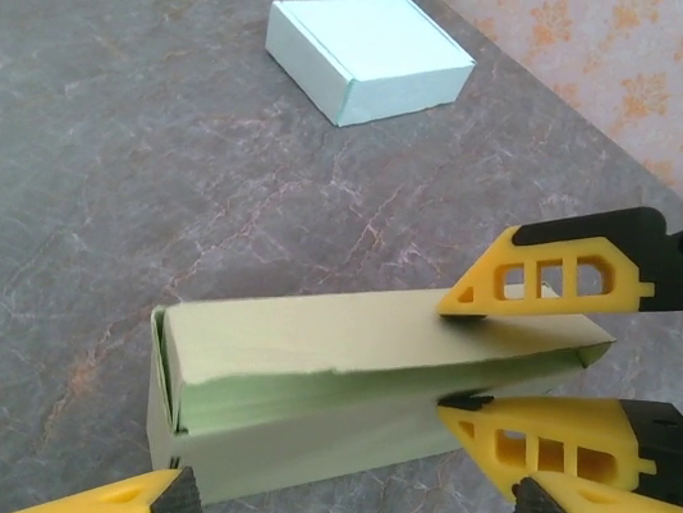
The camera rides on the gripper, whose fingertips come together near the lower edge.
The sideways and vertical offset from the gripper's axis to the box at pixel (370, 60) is 8 millimeters to the right and 76 millimeters up.
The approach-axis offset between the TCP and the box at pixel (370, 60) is 362 millimeters.
